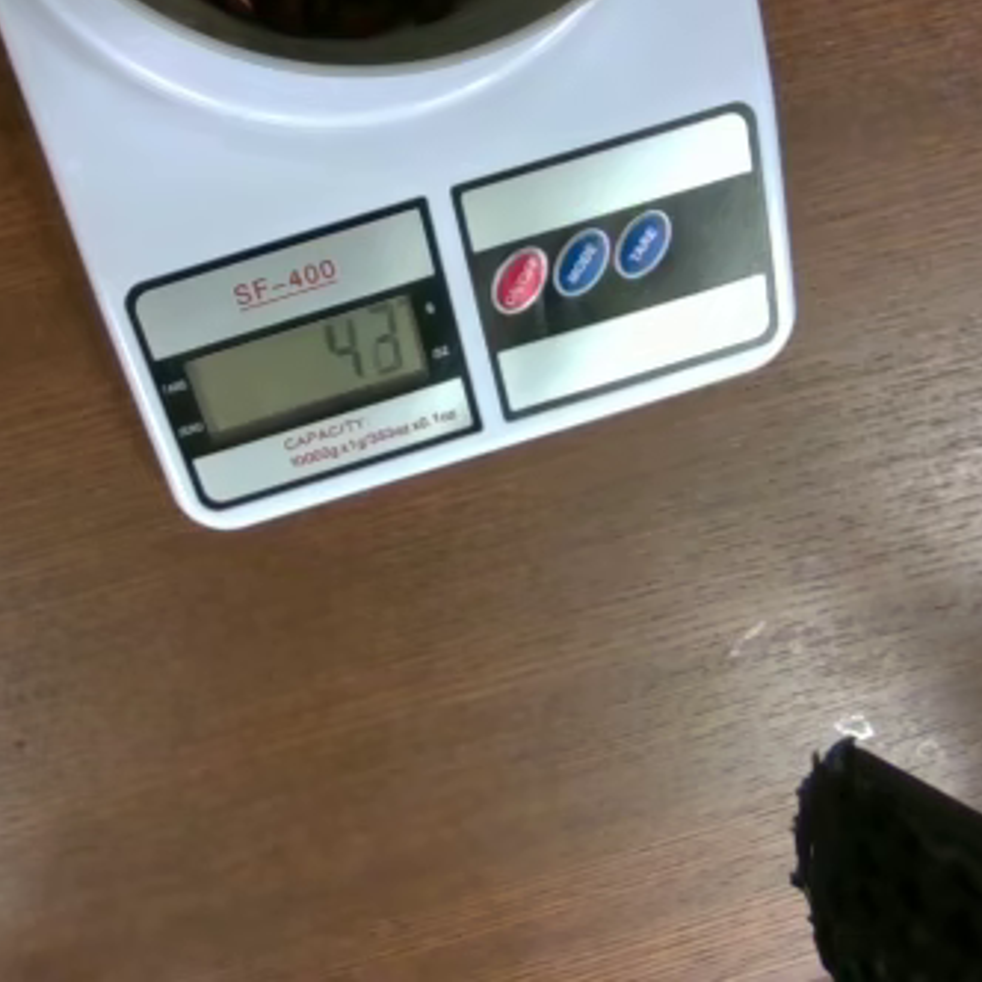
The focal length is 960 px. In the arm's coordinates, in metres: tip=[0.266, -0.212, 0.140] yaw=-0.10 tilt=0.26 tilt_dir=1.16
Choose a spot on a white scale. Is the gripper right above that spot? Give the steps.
White scale: pixel (397, 246)
Going straight down, the gripper lands at: (318, 477)
Error right in the picture: about 0.017 m
Error up in the picture: about 0.054 m
Picture right, in the arm's axes = (cos(yaw), sin(yaw)) = (cos(-0.10), sin(-0.10)) = (0.995, -0.100)
Picture up, in the arm's axes = (-sin(yaw), cos(yaw)) = (0.100, 0.995)
Move = error right * picture right + error up * picture up = 0.017 * (0.995, -0.100) + 0.054 * (0.100, 0.995) = (0.022, 0.052) m
Target = tip + move = (0.266, -0.212) + (0.022, 0.052) = (0.288, -0.160) m
Length of the move = sqrt(0.022^2 + 0.052^2) = 0.056 m
Lined up (within 0.02 m)? 0.056 >= 0.02, so no
